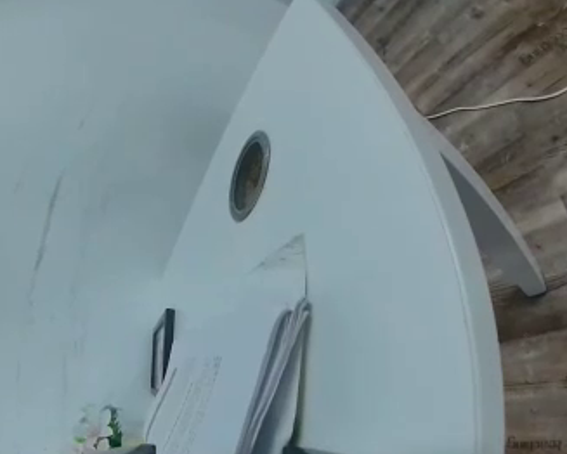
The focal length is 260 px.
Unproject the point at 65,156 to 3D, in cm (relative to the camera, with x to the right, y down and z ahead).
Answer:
(-60.0, -25.3, 62.2)

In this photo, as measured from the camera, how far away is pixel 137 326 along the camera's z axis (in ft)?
1.646

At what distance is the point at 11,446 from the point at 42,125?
91.0 cm

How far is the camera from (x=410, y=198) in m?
0.085

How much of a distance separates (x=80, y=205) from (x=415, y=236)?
74.7cm

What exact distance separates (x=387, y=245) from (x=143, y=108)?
40.85 inches

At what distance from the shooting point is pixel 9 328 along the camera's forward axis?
33.7 cm

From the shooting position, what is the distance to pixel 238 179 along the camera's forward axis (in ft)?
0.723

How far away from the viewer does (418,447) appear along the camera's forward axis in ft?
0.168

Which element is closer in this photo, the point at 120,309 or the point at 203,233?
the point at 203,233

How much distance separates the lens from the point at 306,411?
96 millimetres

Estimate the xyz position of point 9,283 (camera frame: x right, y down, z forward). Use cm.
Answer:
(-60.5, 7.5, 38.4)

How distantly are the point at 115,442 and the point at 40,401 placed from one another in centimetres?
24.1

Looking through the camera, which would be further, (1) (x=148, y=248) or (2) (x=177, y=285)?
(1) (x=148, y=248)

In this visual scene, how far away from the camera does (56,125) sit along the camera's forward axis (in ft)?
2.167

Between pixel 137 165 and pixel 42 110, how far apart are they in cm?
41.5

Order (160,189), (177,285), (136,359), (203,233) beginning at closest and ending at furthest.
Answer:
(203,233)
(177,285)
(136,359)
(160,189)

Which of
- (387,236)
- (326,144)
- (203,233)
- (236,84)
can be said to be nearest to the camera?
(387,236)

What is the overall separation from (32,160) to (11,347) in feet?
1.752

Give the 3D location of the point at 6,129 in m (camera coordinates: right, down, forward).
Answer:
(-0.804, -0.394, 0.564)

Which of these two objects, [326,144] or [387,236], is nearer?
[387,236]

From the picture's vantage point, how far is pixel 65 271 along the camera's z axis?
47.2 centimetres

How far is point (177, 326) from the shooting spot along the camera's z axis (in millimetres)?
351
